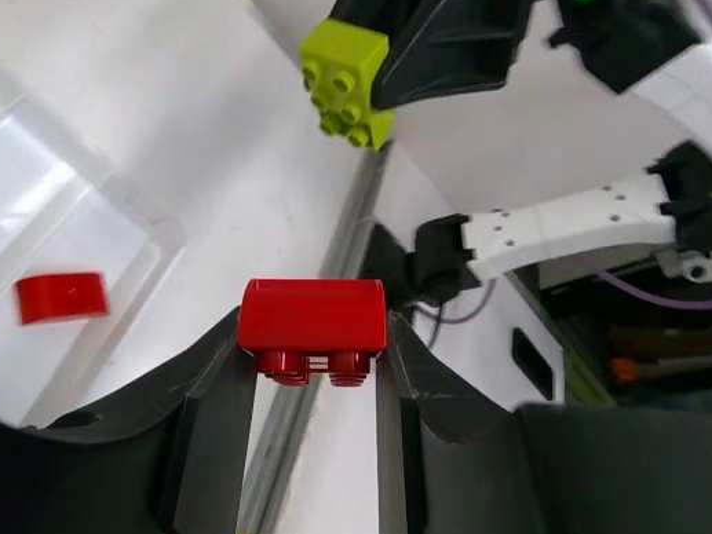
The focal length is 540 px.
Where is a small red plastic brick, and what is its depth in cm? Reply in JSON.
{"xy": [50, 297], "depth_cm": 37.0}
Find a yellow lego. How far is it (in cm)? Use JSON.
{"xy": [340, 57], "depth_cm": 21.2}
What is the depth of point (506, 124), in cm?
80.4
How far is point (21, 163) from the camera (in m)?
0.405
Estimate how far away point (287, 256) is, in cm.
60.1
